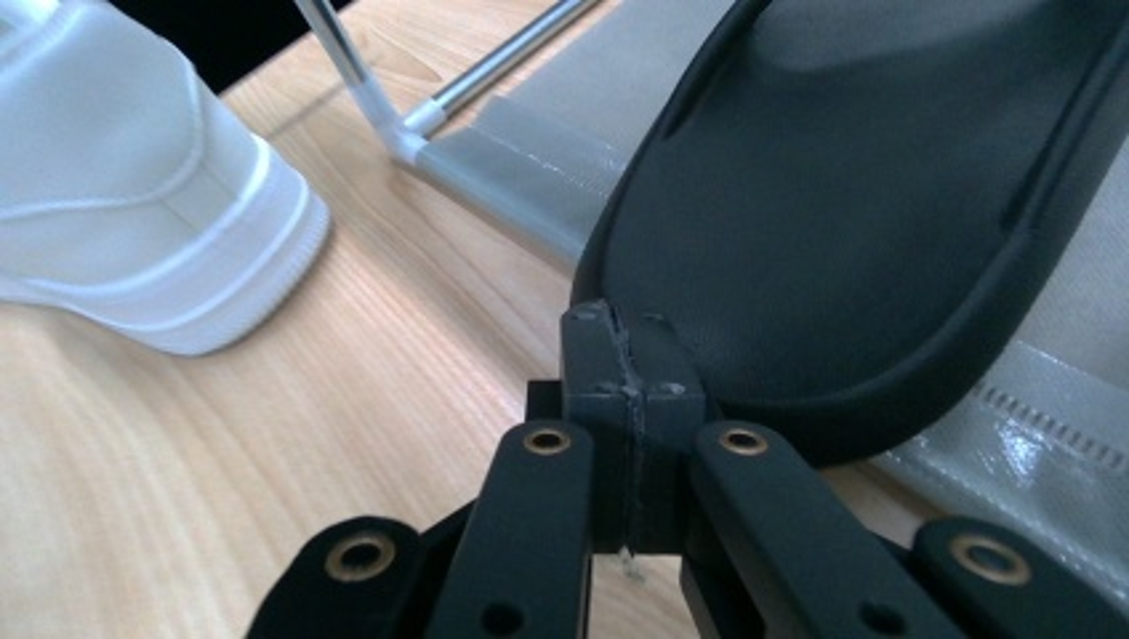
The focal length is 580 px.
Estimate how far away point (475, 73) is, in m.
0.24
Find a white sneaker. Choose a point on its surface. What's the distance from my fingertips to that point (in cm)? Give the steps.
Where the fingertips would meet: at (609, 352), depth ≈ 11.2 cm
White sneaker: at (166, 222), depth ≈ 16.9 cm
Ahead = object depth − fingertip depth = 16.9 − 11.2 = 5.7 cm
Right of the fingertips ≈ -12.6 cm
Down from the fingertips ≈ -3.5 cm
Distance = √(ahead² + right² + down²) = √(5.7² + (-12.6)² + (-3.5)²) = 14.3 cm
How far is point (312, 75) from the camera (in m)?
0.30
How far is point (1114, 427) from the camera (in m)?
0.12
